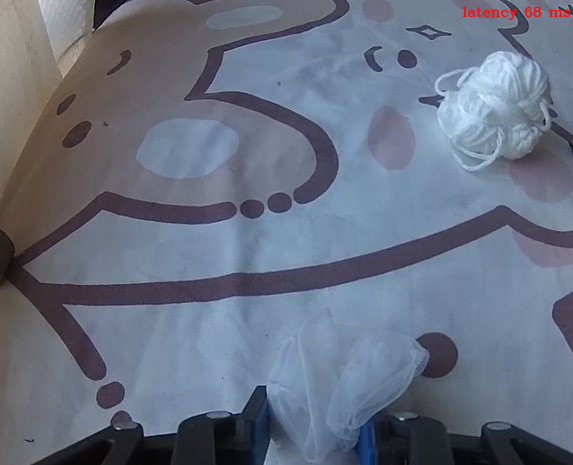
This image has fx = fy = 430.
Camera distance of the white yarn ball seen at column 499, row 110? 20.5cm
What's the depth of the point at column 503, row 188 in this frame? 21.8cm
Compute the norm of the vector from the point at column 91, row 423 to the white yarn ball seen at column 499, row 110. 25.8cm
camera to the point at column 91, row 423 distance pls 16.4cm
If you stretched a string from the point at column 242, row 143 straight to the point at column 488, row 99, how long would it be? 14.1cm
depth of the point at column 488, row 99 20.5cm
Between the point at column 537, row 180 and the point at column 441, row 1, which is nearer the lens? The point at column 537, row 180
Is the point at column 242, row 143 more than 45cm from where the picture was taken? No
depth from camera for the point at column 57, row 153 26.8cm
